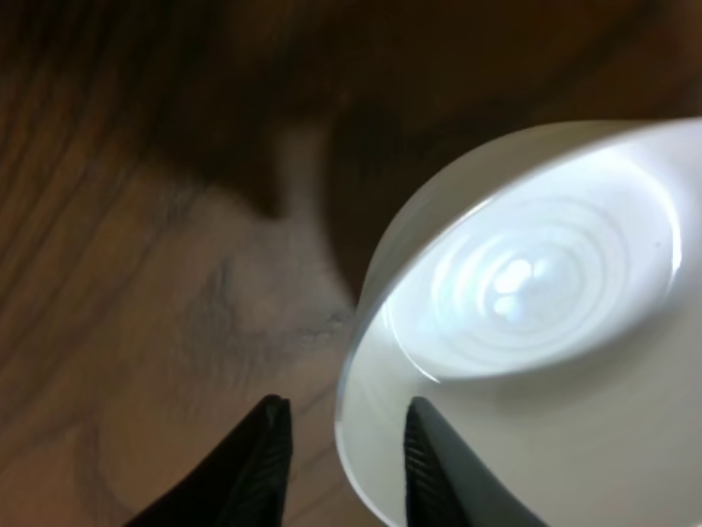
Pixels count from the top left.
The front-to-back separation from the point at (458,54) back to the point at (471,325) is 3 centimetres.
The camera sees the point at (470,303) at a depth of 14 centimetres.
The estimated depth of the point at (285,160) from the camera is 12 centimetres.
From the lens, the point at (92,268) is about 13 centimetres away.
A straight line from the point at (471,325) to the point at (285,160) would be 7 centimetres long.
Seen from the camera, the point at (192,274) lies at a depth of 13 centimetres.
